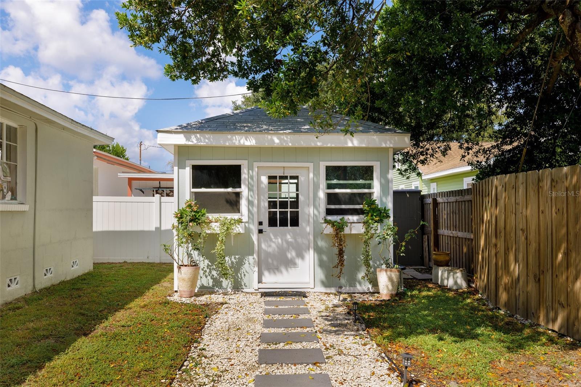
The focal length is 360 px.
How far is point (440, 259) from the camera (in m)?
7.02
